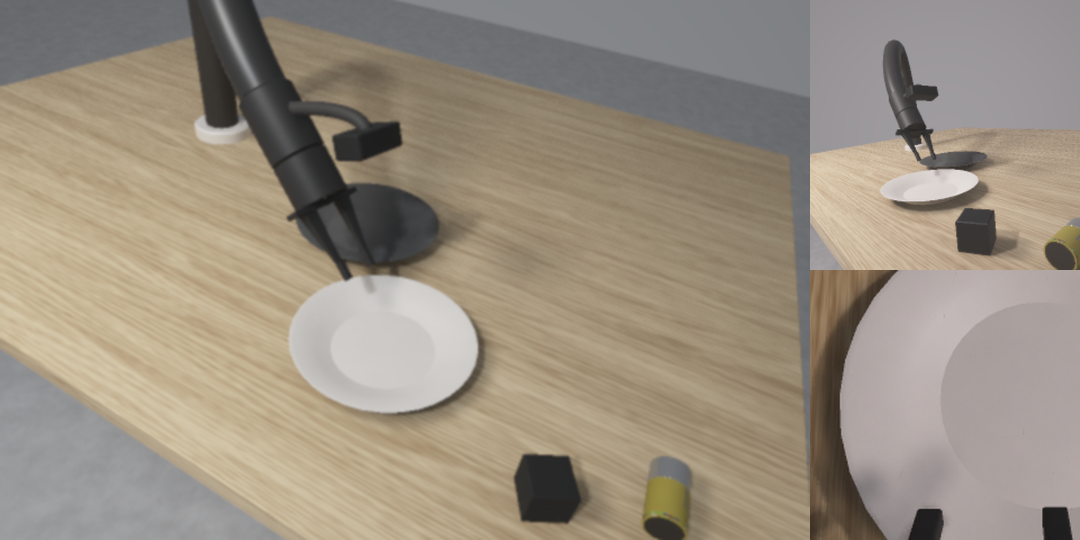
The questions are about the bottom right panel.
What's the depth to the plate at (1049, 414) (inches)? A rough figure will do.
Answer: Roughly 7 in from the viewpoint.
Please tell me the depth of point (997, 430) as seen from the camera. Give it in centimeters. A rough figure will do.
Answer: Around 19 cm.
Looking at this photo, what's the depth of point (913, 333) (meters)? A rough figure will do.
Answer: 0.20 m.
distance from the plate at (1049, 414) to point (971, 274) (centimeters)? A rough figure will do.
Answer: Looks like 9 cm.
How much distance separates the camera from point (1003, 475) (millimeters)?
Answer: I'd estimate 183 mm.
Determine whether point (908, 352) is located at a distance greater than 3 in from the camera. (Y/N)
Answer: Y
